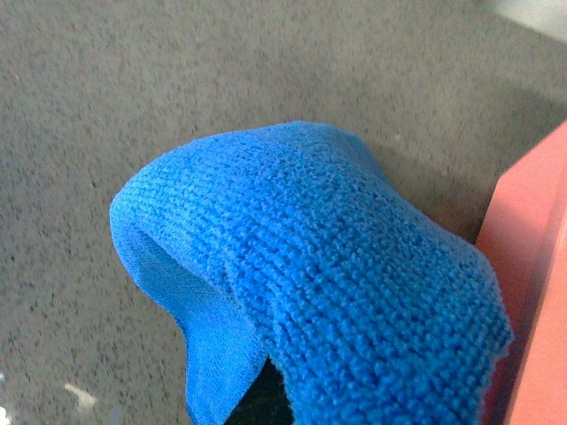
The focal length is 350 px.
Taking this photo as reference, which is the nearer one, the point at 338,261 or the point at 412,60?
the point at 338,261

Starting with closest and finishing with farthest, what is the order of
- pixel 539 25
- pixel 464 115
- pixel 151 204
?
pixel 151 204, pixel 464 115, pixel 539 25

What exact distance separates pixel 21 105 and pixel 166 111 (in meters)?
0.122

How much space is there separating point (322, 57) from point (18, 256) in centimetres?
30.0

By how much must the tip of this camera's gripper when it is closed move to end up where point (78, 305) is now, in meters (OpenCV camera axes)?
(-0.153, 0.041, 0.147)

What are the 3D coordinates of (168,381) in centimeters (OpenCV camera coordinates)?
(-7.7, 11.0, 23.5)

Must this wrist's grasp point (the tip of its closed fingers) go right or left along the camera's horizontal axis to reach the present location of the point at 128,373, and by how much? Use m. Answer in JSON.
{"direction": "left", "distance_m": 0.113}

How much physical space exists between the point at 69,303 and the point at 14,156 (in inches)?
5.21

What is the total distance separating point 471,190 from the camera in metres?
0.289

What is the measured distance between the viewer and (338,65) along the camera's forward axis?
12.78 inches

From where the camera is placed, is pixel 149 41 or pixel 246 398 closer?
pixel 246 398

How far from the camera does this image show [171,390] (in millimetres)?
233

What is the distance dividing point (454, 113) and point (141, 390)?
33.3 cm

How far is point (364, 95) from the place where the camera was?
31.5 centimetres

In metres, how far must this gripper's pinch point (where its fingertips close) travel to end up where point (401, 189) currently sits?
0.212

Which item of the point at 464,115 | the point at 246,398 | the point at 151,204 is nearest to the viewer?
the point at 246,398

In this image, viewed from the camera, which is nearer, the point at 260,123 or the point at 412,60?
the point at 260,123

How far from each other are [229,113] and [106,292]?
6.77 inches

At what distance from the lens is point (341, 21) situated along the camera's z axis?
34.1 centimetres

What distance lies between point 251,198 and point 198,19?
32.9cm

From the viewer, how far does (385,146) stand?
0.983 feet

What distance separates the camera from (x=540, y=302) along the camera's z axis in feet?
0.439

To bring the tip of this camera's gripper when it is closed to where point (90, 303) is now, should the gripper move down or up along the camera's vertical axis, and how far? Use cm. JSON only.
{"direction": "down", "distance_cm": 3.9}

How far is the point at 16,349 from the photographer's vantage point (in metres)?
0.238

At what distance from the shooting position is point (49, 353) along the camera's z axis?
23.7 centimetres

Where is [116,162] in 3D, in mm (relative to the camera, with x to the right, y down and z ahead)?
(-135, -44, 284)

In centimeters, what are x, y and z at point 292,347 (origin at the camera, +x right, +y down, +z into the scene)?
(0.2, 2.4, 6.3)
